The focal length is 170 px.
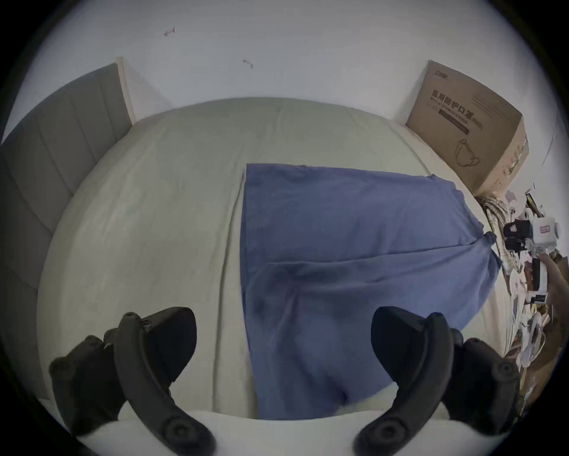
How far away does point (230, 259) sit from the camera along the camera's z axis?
182 millimetres

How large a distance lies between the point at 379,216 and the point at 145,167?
0.467 meters

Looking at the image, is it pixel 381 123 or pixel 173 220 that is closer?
pixel 173 220

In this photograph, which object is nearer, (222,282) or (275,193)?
(222,282)

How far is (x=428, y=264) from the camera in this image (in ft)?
0.655

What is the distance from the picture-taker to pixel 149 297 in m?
0.143

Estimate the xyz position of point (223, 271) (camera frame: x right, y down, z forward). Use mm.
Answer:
(-68, 47, 173)

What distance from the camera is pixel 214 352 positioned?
0.125 metres

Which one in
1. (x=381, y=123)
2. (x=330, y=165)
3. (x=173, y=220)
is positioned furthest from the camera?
(x=381, y=123)

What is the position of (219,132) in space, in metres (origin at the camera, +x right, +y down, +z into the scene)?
(-0.163, -0.240, 0.355)

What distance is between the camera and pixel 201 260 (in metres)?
0.177

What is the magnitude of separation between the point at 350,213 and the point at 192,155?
31.9 cm

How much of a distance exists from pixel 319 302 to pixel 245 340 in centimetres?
8.4

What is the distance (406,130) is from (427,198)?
62.6 cm

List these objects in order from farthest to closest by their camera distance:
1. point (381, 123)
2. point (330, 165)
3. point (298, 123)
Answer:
1. point (381, 123)
2. point (298, 123)
3. point (330, 165)

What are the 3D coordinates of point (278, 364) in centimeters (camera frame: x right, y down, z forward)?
(-0.6, 12.5, 12.3)

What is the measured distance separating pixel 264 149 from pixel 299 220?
185 millimetres

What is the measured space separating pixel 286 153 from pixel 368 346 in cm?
33.6

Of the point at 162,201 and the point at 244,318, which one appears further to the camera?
the point at 162,201

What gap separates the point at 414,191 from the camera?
0.299 m

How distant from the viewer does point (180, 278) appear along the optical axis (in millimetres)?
161

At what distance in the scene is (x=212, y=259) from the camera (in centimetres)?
17.9

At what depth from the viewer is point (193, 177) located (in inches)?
9.98
